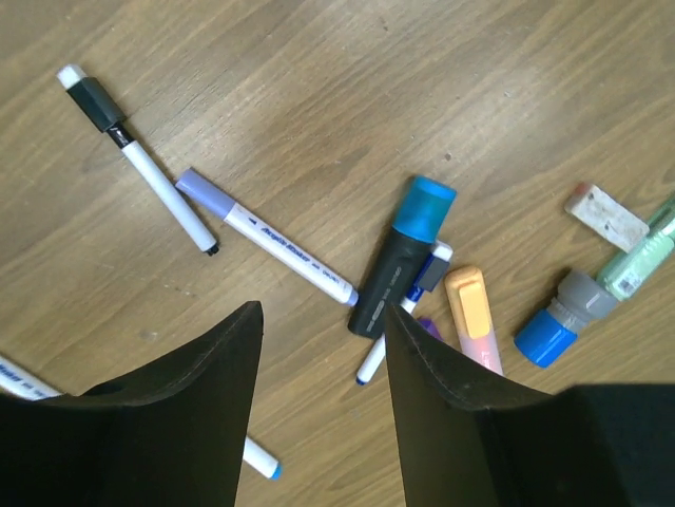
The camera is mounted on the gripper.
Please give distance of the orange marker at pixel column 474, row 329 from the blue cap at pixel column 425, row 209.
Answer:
Approximately 3.5 in
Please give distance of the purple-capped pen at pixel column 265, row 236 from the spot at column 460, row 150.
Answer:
Approximately 4.8 in
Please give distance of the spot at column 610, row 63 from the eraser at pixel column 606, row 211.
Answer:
Approximately 3.3 in
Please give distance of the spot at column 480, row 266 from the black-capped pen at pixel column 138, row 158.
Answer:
Approximately 8.2 in
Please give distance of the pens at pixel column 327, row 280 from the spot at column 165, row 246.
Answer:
Approximately 3.8 in
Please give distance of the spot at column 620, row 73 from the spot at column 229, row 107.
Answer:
Approximately 8.5 in
